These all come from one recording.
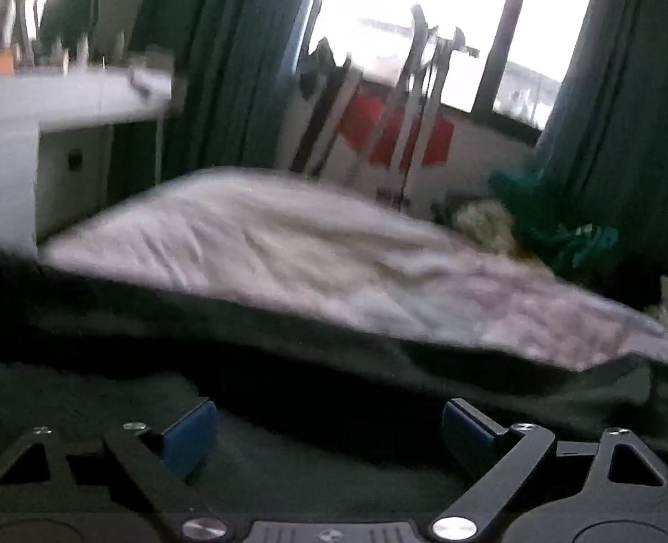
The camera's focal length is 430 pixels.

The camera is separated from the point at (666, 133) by 4ft.
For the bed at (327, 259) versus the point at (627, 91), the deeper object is the point at (627, 91).
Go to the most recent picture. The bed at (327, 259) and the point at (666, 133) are 6ft apart.
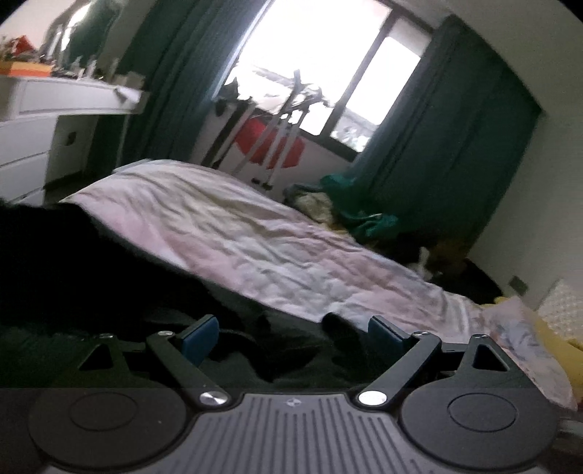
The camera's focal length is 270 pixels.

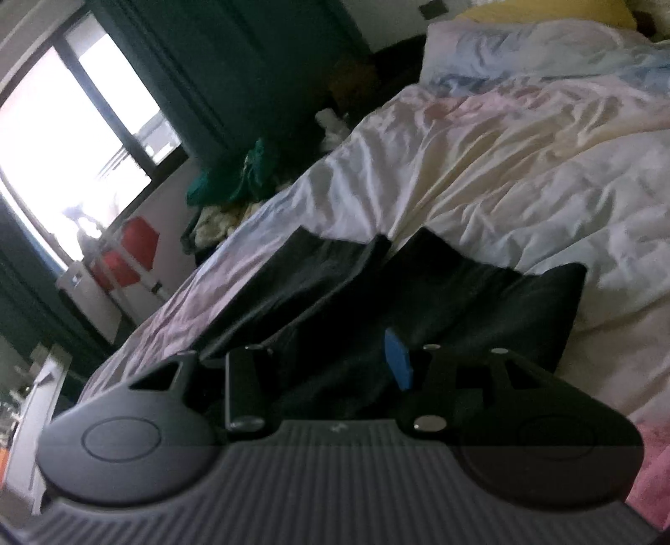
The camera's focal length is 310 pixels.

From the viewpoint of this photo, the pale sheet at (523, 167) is 1ft away.
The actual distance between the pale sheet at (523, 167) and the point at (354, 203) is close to 1ft.
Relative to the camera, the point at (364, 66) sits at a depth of 5ft.
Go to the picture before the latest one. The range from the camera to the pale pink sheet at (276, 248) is 2ft.
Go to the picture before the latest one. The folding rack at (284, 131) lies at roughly 4ft from the camera.
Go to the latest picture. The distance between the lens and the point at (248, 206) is 5ft.
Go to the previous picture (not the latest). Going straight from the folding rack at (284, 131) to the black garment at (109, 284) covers 4ft.
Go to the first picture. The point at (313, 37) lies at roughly 6ft from the camera.
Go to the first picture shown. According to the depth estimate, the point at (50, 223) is 5ft from the camera.
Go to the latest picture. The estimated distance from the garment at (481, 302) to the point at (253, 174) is 4ft.
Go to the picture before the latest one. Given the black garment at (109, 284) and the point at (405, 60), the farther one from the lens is the point at (405, 60).
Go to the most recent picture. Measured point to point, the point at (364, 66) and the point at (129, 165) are 5ft apart.
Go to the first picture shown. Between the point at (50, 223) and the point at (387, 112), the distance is 5ft.
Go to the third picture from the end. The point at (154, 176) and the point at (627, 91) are 7ft apart.
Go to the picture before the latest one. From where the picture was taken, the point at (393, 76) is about 6ft away.
